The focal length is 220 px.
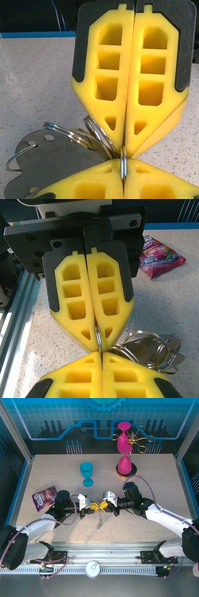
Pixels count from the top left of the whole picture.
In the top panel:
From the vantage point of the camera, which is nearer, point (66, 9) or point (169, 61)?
point (169, 61)

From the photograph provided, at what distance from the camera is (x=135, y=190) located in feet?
0.22

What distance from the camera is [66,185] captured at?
0.07 m

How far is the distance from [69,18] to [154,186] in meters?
0.11

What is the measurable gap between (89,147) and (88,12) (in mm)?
64

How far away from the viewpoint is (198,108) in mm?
370

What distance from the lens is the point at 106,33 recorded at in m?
0.10

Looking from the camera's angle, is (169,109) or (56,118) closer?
(169,109)

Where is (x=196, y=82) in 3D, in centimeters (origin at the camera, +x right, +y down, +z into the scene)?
(20.0, -3.5, 42.8)

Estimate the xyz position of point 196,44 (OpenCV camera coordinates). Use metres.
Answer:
(0.060, -0.034, 0.128)

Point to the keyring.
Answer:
(122, 167)

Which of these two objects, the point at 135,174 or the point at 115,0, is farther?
the point at 115,0

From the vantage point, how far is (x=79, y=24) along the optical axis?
9.8 centimetres

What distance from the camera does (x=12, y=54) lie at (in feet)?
2.10

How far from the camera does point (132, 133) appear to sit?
8.8 cm

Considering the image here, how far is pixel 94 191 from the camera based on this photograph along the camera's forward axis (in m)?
0.07

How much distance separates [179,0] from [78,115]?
32.8cm

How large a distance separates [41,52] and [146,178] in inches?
23.61
